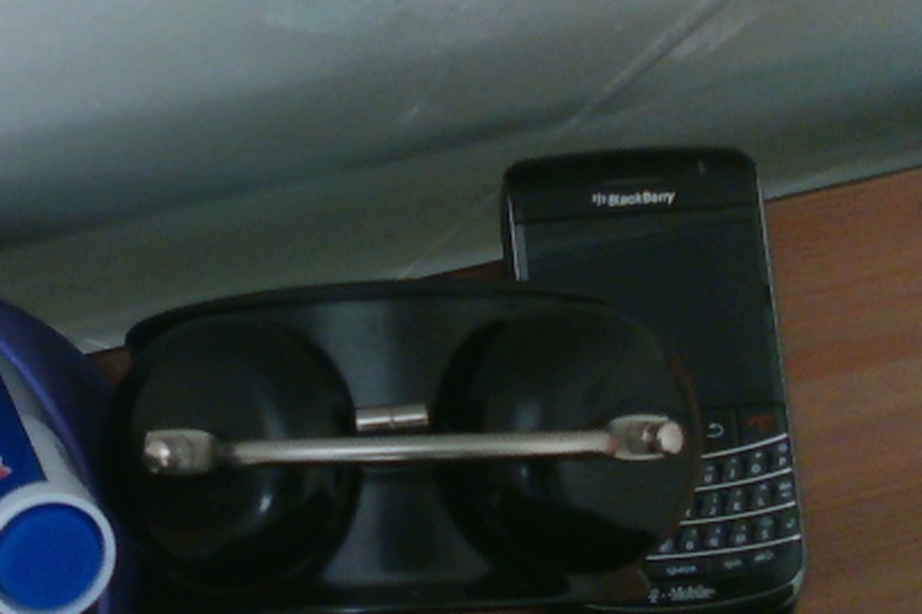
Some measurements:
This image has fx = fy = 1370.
- Would the black oval case at (395, 454) go between two walls 3 centimetres apart? Return a boolean.
- False
- Longest visible extent of the black oval case at (395, 454)?
- Measured along its longest side, the black oval case at (395, 454) is about 9.0 centimetres.
- What's the 3D distance the black oval case at (395, 454) to the BlackBerry phone at (714, 286)?
- The 3D distance between the black oval case at (395, 454) and the BlackBerry phone at (714, 286) comes to 13.8 centimetres.
- Tell me which of the black oval case at (395, 454) and the BlackBerry phone at (714, 286) sits nearer to the lens.
- Out of the black oval case at (395, 454) and the BlackBerry phone at (714, 286), closest to the camera is the black oval case.
